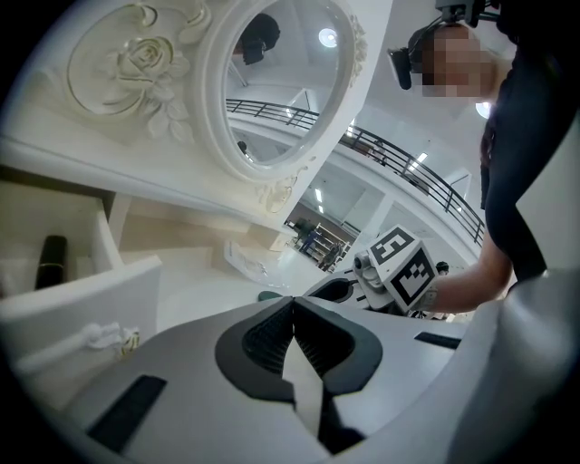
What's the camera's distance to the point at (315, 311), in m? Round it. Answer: ~0.08 m
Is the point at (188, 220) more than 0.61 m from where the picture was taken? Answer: no
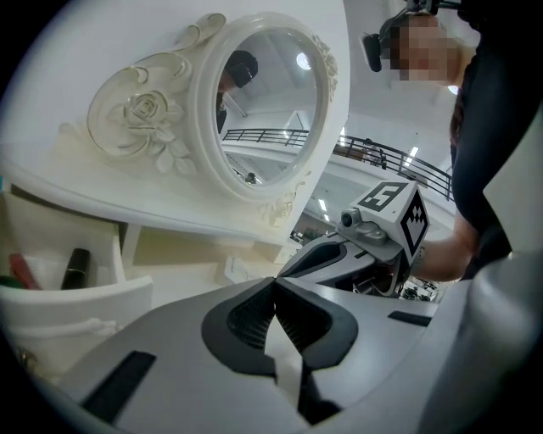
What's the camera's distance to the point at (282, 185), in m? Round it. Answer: ~0.47 m
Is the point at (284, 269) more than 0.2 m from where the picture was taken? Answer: no
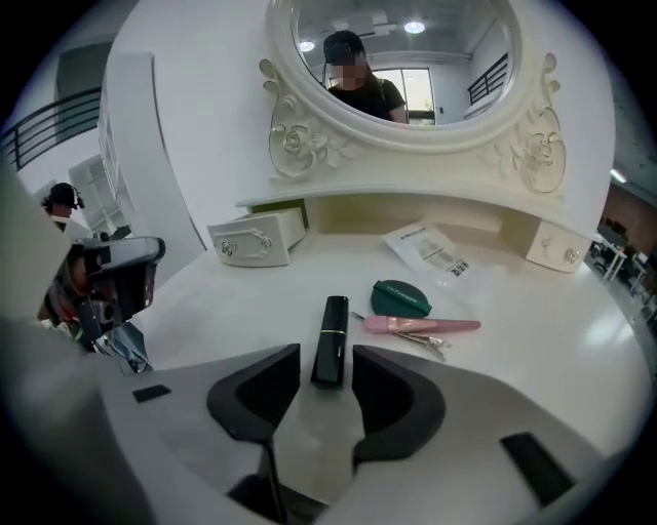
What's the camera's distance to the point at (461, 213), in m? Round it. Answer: ~0.25 m
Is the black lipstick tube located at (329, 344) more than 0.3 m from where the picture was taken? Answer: no
